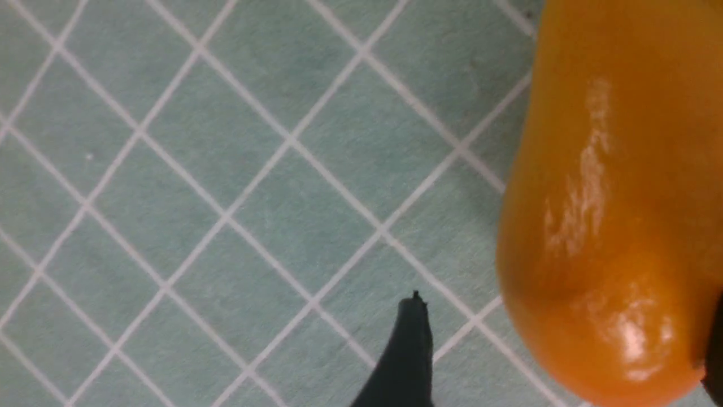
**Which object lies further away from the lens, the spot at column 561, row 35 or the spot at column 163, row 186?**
spot at column 163, row 186

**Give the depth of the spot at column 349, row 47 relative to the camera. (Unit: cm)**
18

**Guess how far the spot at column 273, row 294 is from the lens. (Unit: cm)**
20

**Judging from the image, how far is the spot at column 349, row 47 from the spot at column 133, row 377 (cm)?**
17

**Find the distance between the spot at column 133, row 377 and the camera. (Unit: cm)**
22

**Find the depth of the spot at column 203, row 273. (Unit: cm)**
21

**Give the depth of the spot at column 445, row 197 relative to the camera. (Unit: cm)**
18

